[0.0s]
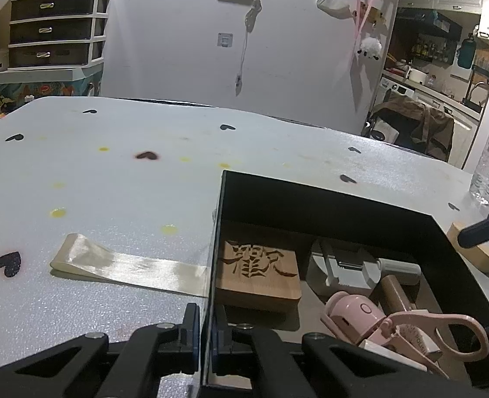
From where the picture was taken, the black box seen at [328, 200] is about 0.258 metres away.
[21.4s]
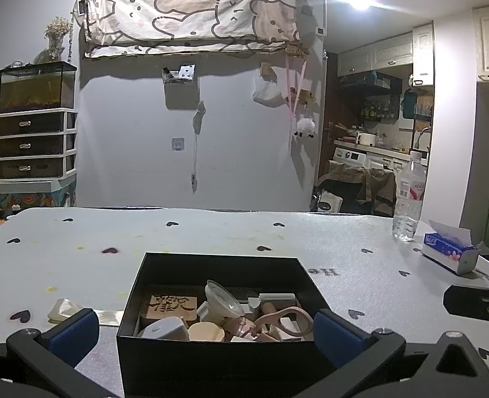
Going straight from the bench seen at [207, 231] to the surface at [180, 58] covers 0.952 metres.
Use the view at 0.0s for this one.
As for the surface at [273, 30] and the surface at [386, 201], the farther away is the surface at [273, 30].
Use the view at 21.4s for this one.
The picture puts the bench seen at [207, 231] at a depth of 0.691 metres.
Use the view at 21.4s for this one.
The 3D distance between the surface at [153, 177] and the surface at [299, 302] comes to 1.167 metres.
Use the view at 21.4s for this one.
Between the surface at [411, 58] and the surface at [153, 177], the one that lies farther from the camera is the surface at [411, 58].
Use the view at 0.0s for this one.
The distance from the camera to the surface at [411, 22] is 2.703 metres.
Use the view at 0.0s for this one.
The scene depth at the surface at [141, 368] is 0.066 metres.
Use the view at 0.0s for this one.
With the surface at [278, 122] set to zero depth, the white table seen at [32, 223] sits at -0.412 metres.
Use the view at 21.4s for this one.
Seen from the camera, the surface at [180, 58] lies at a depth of 1.318 metres.
